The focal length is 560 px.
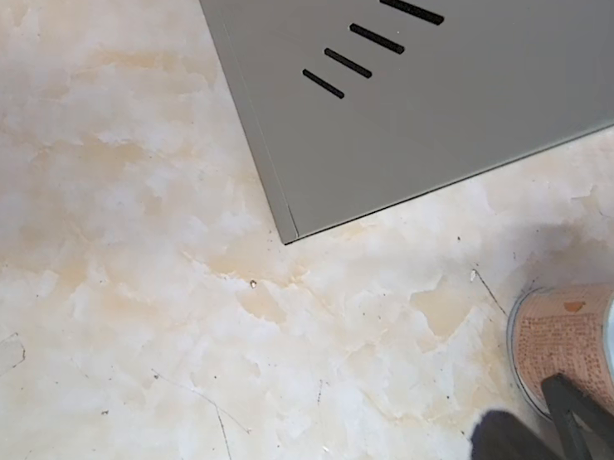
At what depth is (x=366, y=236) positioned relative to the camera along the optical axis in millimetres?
341

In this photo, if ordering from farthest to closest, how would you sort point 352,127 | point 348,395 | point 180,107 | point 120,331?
1. point 348,395
2. point 180,107
3. point 120,331
4. point 352,127

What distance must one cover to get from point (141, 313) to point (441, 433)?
175mm

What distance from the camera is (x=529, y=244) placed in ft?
1.30

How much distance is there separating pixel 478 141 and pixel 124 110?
7.19 inches

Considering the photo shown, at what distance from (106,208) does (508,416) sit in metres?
0.22

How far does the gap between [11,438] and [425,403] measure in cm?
21.4

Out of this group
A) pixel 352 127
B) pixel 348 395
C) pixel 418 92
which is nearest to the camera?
pixel 418 92

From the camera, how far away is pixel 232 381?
29.1cm

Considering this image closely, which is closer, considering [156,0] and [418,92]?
[418,92]

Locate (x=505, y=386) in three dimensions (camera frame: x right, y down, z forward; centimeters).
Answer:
(10.9, 8.0, 36.7)

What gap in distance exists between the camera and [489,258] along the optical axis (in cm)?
37.9

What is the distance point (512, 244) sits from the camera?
389 millimetres

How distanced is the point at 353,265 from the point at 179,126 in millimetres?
123

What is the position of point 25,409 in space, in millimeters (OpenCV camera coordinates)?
(-126, 74, 244)

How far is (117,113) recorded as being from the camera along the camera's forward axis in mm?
281

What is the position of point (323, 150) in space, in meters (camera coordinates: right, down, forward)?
(0.006, -0.034, 0.252)

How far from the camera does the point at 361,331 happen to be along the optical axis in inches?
12.95

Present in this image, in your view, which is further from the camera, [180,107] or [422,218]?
[422,218]

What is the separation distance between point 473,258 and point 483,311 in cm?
2.9

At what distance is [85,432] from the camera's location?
0.26m

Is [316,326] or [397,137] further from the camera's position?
[316,326]

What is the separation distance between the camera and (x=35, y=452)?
0.24 metres
